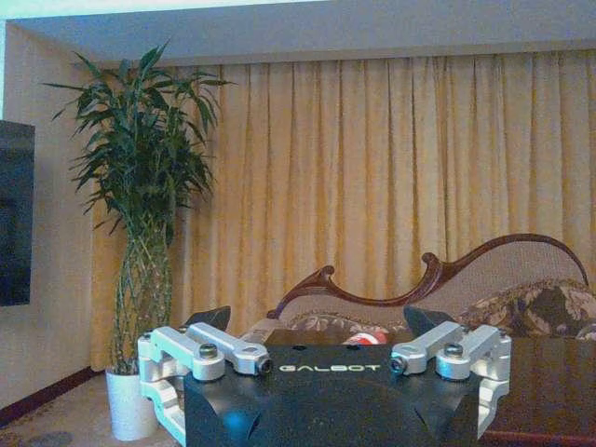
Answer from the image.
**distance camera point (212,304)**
I'd say 254.6cm.

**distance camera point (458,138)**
I'd say 256.3cm.

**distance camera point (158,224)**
I'd say 208.7cm.

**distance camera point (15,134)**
I'd say 189.1cm.

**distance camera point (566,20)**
I'd say 206.9cm.

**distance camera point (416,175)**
I'd say 254.1cm.

